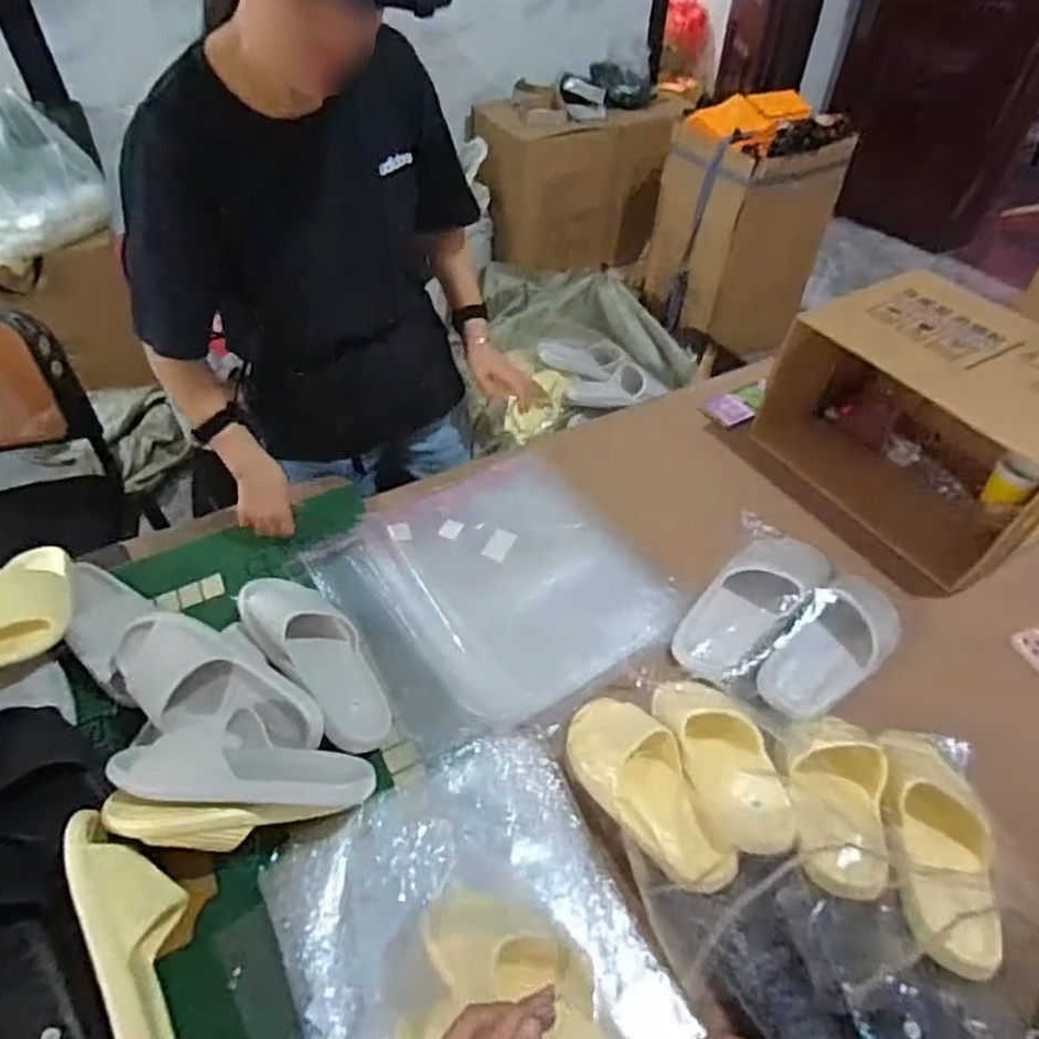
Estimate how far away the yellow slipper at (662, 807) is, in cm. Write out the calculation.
Opposite edges: (575, 712), (734, 878)
Physical span across the line of sight ≈ 25.1 cm
Apparent span = √((734 − 575)² + (878 − 712)²) = 230 px
Focal length ≈ 680 px
Distance from the camera = focal length × physical span ÷ apparent span = 680 × 25.1 ÷ 230 = 74.2 cm
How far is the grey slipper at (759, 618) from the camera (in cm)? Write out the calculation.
Opposite edges: (804, 543), (687, 674)
Physical span across the line of sight ≈ 23.7 cm
Apparent span = √((804 − 687)² + (674 − 543)²) = 176 px
Distance from the camera = focal length × physical span ÷ apparent span = 680 × 23.7 ÷ 176 = 91.6 cm
